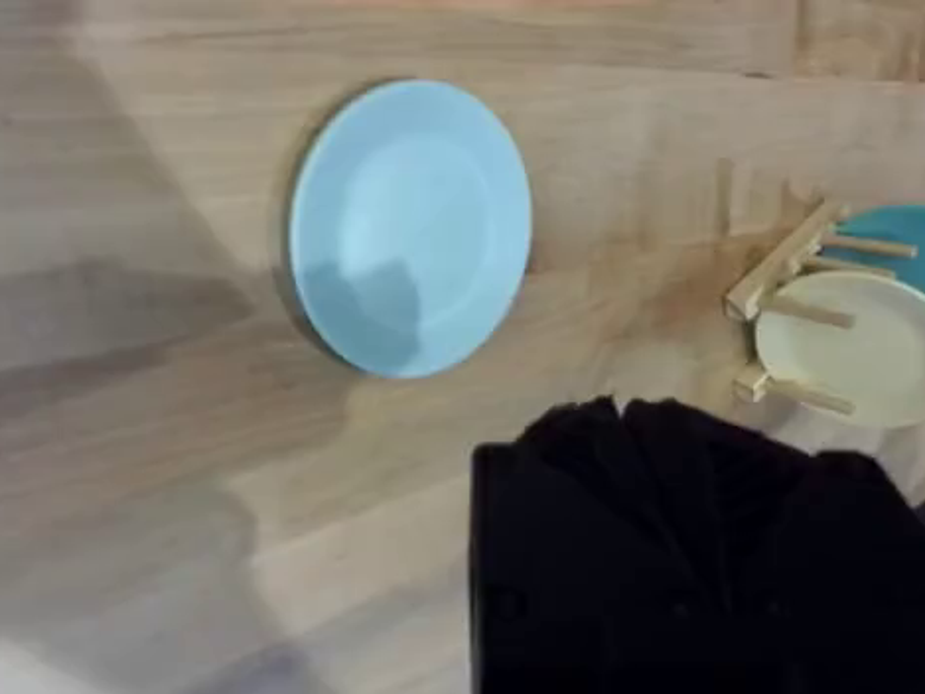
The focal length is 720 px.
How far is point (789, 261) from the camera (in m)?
0.456
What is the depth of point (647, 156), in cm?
36.8
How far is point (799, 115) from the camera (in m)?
0.447
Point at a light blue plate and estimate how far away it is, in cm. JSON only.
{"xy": [411, 206], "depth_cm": 28.2}
